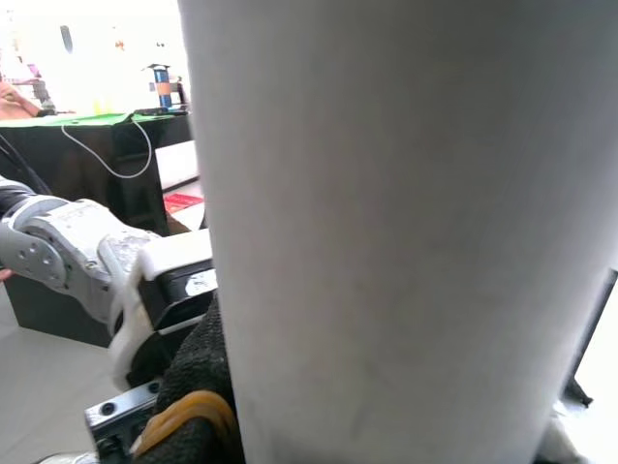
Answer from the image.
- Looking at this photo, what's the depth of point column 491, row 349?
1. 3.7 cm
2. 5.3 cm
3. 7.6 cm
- 2. 5.3 cm
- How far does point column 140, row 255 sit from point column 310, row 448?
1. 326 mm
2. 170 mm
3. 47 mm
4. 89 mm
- 4. 89 mm
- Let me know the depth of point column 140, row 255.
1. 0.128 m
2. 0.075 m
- 1. 0.128 m
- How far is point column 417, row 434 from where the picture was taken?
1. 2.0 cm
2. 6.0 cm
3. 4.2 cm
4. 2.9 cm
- 2. 6.0 cm
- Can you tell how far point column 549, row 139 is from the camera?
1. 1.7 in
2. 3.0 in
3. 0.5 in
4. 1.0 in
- 1. 1.7 in
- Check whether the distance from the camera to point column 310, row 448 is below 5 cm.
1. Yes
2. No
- 2. No
